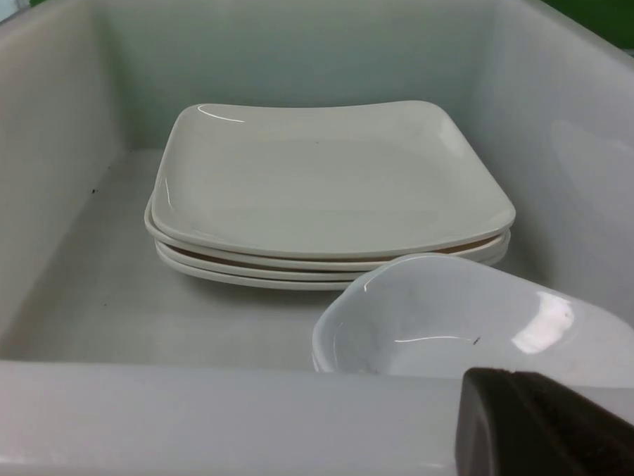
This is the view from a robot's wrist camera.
[request] Find which of the spot at 96,334 and the top dish @ 330,182 lies farther from the camera.
[reply] the top dish @ 330,182
[request] If you stretched a string from the spot at 379,335 straight to the big translucent white plastic bin @ 269,415, how long would it be (inches)?
[reply] 6.8 inches
